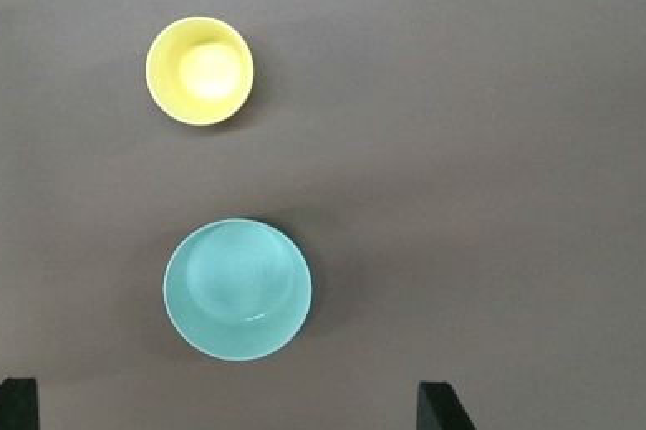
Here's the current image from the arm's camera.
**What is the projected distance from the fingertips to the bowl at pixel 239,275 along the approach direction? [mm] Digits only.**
393

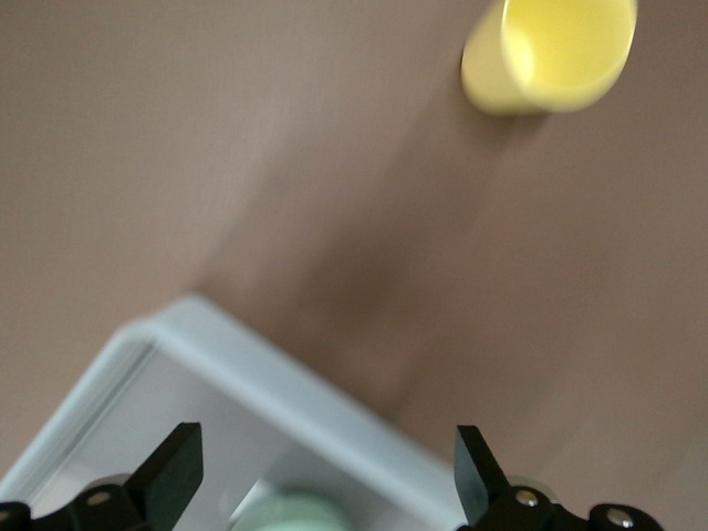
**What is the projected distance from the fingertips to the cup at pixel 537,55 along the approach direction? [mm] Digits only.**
137

